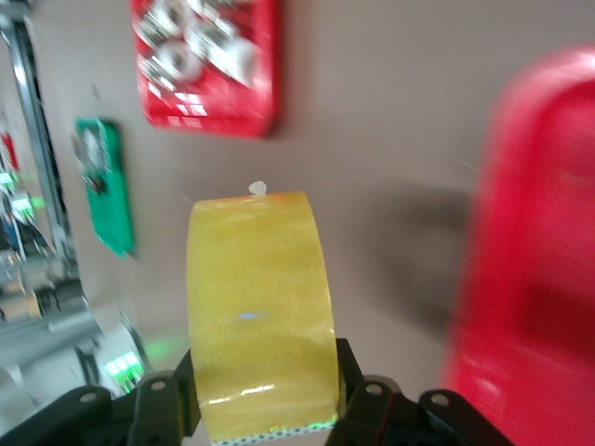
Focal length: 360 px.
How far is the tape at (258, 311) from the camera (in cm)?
12.7
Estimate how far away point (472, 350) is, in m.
0.241
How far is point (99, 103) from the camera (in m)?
0.837
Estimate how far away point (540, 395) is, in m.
0.240
